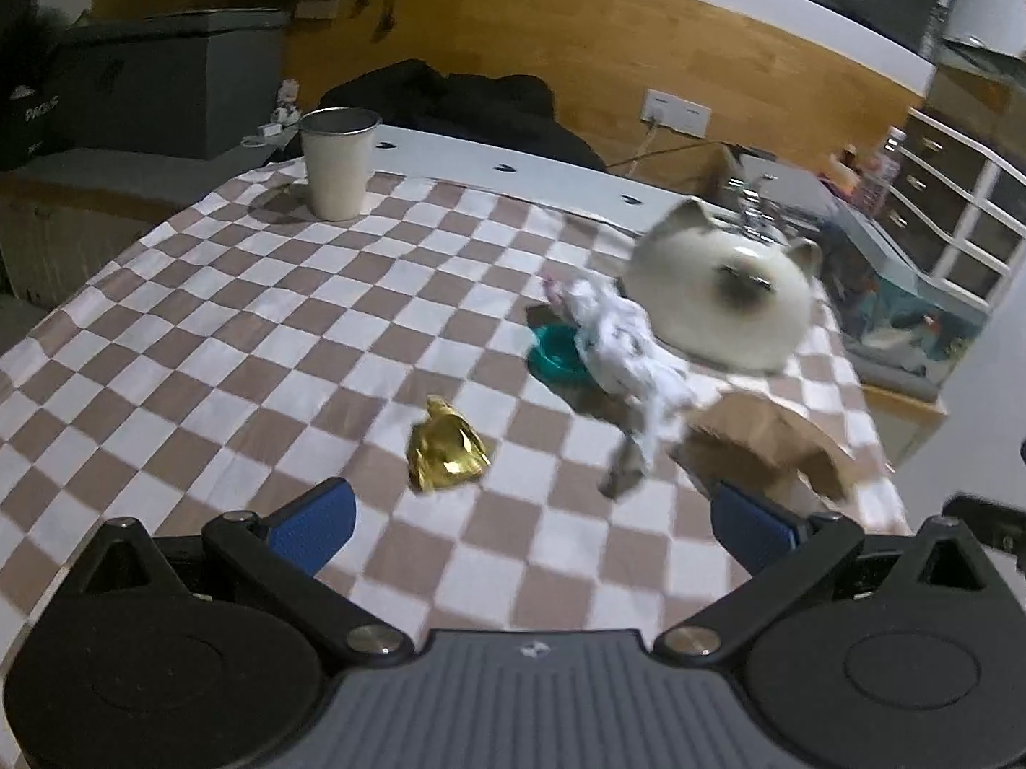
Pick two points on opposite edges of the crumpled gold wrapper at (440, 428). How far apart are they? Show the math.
Physical size ~ 5.5 cm
Edge pixels: (432, 395), (454, 486)
Apparent size = sqrt((454 - 432)**2 + (486 - 395)**2) = 94 px
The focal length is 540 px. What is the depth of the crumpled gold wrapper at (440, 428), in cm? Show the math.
Distance = focal length * physical size / apparent size = 540 * 5.5 / 94 = 31.6 cm
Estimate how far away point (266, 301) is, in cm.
39.5
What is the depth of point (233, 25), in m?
0.979
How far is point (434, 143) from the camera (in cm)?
76.7
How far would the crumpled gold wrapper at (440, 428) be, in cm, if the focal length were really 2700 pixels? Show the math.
Distance = focal length * physical size / apparent size = 2700 * 5.5 / 94 = 158.0 cm
